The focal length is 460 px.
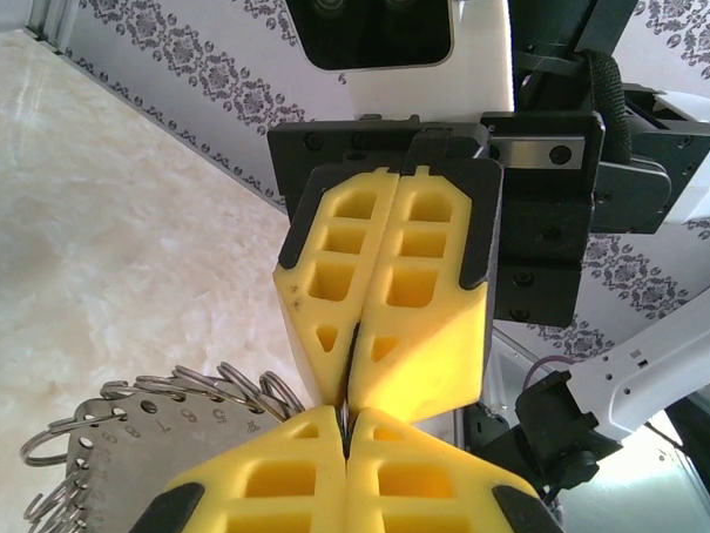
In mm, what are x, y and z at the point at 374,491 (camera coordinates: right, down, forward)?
(3, 31, 63)

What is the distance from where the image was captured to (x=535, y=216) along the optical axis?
0.14 m

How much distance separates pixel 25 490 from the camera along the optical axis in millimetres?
261

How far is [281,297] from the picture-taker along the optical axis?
0.358ft

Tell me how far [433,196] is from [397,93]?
43 millimetres

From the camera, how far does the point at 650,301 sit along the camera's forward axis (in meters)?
0.72

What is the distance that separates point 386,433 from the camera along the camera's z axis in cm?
8.2

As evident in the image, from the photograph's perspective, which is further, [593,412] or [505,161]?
[593,412]

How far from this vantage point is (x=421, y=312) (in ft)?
0.32

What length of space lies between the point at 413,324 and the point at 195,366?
0.34 m

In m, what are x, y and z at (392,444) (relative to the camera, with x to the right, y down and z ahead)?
(0.006, 0.029, 0.076)

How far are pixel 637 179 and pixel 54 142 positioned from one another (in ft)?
1.71

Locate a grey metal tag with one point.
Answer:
(130,452)

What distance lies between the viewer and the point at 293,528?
59mm

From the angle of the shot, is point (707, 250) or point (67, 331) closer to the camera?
point (67, 331)

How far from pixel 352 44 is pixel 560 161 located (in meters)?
0.07

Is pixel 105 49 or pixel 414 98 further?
pixel 105 49

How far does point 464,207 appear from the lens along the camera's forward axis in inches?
4.38
